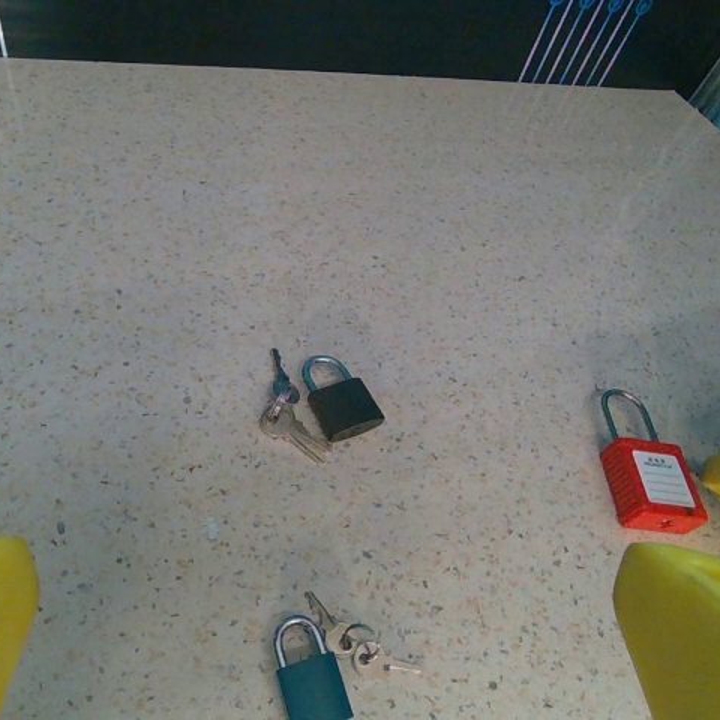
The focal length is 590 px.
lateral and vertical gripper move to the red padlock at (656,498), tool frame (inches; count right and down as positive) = (7, 5)
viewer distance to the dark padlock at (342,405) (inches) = 12
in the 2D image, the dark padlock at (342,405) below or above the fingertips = above
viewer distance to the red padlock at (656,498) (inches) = 12
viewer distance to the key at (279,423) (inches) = 12
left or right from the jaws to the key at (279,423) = left
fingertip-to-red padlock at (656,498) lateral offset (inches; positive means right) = 7
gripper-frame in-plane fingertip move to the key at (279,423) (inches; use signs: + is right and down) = (-1, 4)
